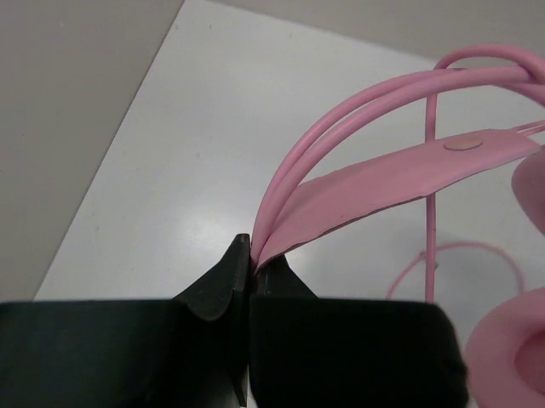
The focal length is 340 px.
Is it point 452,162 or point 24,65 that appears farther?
point 24,65

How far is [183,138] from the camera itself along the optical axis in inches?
22.20

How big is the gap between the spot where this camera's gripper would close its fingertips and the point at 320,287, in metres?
0.36

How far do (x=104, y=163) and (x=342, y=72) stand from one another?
1.421 feet

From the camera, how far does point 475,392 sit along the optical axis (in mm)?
164

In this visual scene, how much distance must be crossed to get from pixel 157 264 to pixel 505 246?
517 mm

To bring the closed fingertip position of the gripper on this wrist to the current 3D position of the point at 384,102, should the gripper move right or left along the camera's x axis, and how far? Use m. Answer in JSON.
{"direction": "right", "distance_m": 0.043}

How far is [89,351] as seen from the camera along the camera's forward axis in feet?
0.10

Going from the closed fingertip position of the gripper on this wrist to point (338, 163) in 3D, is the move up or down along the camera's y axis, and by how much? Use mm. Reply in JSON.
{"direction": "up", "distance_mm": 85}

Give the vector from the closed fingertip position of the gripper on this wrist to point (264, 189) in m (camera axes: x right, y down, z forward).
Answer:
(-0.007, -0.044, 0.381)

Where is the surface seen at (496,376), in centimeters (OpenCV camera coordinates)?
(10.9, 8.3, 16.1)

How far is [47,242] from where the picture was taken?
1.708 ft

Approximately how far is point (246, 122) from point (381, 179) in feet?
1.55

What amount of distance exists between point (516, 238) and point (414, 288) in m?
0.16

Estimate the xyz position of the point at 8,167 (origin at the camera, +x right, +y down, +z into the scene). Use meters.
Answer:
(-0.335, -0.051, 0.421)

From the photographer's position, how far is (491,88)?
1.719ft

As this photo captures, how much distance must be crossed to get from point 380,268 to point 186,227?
0.30 meters

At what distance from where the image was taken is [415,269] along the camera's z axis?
0.48m

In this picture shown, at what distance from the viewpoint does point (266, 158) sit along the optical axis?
541mm

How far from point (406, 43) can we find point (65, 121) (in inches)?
20.67

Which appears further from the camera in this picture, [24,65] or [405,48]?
[405,48]

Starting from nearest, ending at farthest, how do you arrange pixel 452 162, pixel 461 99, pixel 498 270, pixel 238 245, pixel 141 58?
pixel 452 162 < pixel 238 245 < pixel 498 270 < pixel 461 99 < pixel 141 58

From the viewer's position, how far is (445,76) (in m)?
0.11

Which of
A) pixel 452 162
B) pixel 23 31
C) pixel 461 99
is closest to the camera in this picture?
pixel 452 162

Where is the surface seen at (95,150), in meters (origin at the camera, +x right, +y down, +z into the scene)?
(-0.293, -0.093, 0.550)

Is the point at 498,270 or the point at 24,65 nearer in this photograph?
the point at 24,65

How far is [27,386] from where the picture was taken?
0.097 ft
